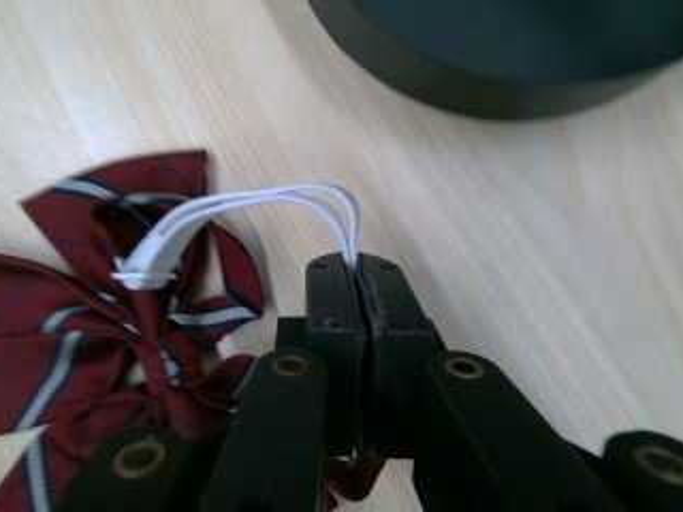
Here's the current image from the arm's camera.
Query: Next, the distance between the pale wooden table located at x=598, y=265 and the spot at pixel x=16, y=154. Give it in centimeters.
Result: It's about 19.5 cm.
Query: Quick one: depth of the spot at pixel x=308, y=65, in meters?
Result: Estimated at 0.153 m.
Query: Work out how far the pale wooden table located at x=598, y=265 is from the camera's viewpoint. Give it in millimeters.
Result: It's about 155 mm away.
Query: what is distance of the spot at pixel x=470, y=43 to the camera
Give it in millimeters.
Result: 153 mm or so.
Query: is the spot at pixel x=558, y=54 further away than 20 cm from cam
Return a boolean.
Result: false
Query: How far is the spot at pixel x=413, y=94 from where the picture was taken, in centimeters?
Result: It's roughly 15.0 cm from the lens.
